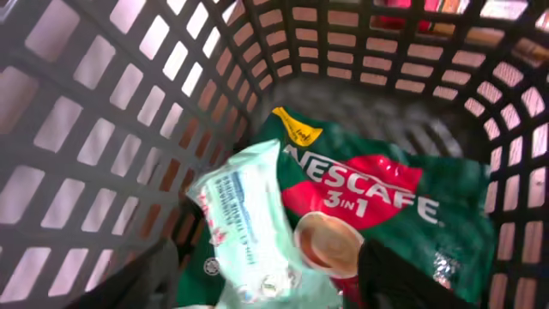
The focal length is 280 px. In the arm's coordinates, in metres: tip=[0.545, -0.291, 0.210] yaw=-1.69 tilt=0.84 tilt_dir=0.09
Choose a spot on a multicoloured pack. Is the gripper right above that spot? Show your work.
Multicoloured pack: pixel (366, 191)
Going straight down, the gripper lands at: (311, 257)
Offset right in the picture: about 0.044 m
Offset up in the picture: about 0.047 m
Picture right, in the arm's axes = (cos(yaw), sin(yaw)) = (cos(-1.69), sin(-1.69)) = (-0.119, -0.993)
Picture up, in the arm's axes = (-sin(yaw), cos(yaw)) = (0.993, -0.119)
Move = offset right * picture right + offset up * picture up = 0.044 * (-0.119, -0.993) + 0.047 * (0.993, -0.119) = (0.041, -0.049) m
Goal = tip + move = (0.545, -0.291) + (0.041, -0.049) = (0.586, -0.340) m
Distance to move = sqrt(0.041^2 + (-0.049)^2) = 0.064 m
Lined up (within 0.02 m)? 0.064 >= 0.02, so no
